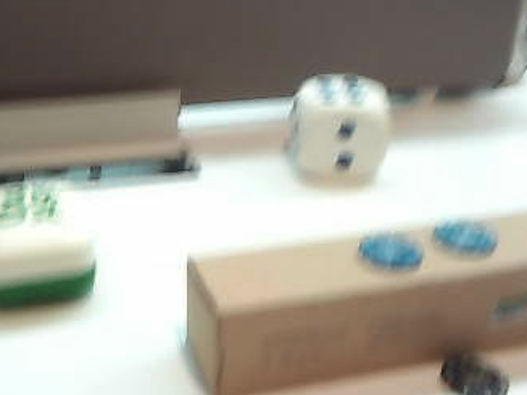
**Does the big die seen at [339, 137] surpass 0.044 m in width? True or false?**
true

